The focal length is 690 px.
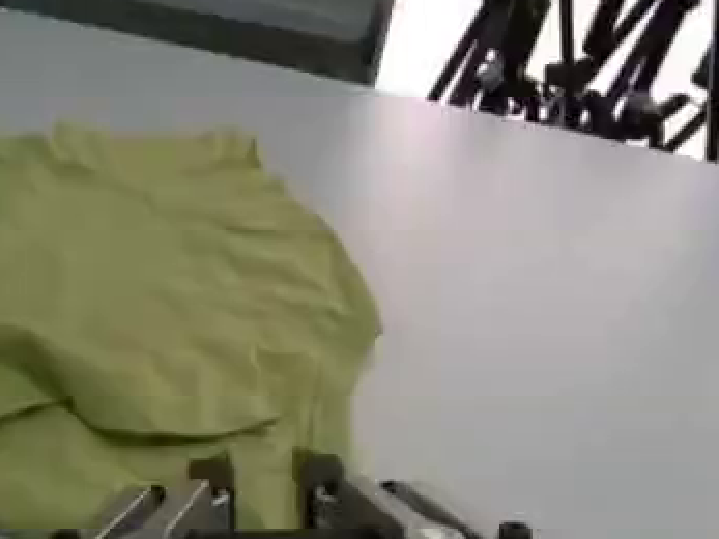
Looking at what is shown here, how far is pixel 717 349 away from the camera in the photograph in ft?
1.453

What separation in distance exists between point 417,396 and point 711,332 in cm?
22.0

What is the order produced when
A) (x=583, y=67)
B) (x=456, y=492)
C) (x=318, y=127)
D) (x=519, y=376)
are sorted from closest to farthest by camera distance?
(x=456, y=492), (x=519, y=376), (x=318, y=127), (x=583, y=67)

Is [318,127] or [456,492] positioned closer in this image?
[456,492]

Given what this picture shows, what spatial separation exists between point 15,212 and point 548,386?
0.323 metres

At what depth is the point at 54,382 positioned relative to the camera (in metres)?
0.285

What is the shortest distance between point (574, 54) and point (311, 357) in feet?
3.941

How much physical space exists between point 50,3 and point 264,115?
46.95 inches

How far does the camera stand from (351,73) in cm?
156.0

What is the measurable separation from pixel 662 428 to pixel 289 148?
0.333m

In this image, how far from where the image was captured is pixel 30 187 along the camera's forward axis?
42.4 cm

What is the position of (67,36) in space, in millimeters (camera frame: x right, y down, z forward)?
(-297, -238, 679)

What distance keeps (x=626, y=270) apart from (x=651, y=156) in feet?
0.808

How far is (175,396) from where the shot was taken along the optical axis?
298mm

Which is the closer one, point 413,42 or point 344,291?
point 344,291

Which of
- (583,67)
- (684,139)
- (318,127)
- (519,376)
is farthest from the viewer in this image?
(684,139)

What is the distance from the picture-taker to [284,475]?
0.283m

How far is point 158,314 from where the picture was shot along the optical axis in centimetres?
34.0

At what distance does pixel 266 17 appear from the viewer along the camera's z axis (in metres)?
1.199

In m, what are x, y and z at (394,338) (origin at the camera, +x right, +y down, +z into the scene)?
(0.018, 0.038, 0.379)

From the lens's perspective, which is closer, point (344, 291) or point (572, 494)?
point (572, 494)

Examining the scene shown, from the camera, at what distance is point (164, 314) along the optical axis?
1.120 ft

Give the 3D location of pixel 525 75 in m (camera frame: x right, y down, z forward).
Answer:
(0.277, -0.329, 1.266)
